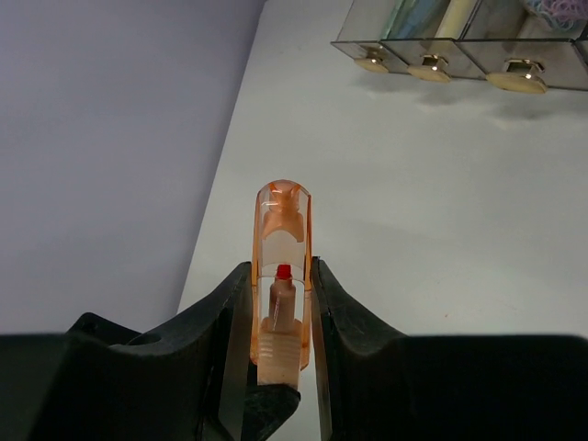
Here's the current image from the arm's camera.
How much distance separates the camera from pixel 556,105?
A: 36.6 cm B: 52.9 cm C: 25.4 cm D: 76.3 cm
C
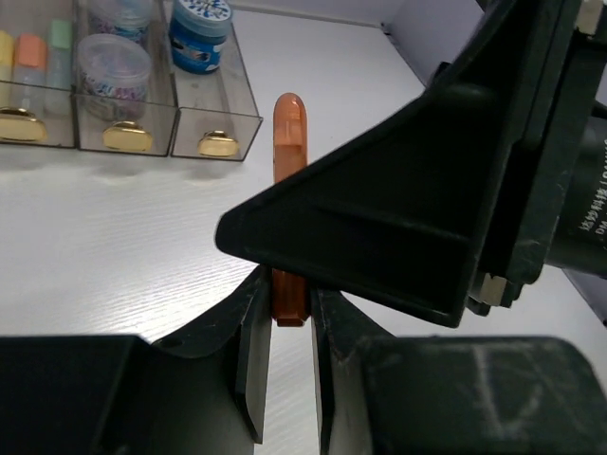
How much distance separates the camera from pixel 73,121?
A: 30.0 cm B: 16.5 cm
A
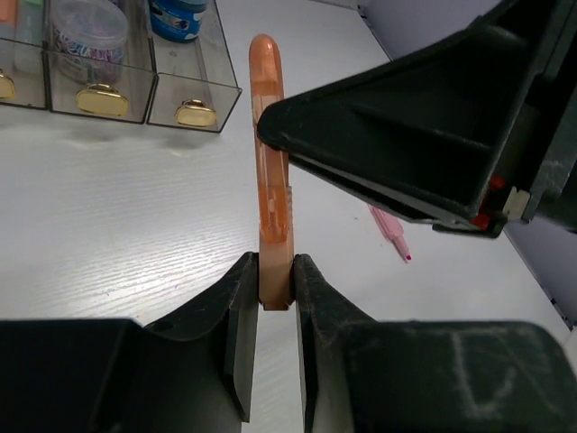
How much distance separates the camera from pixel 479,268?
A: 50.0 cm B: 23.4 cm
A
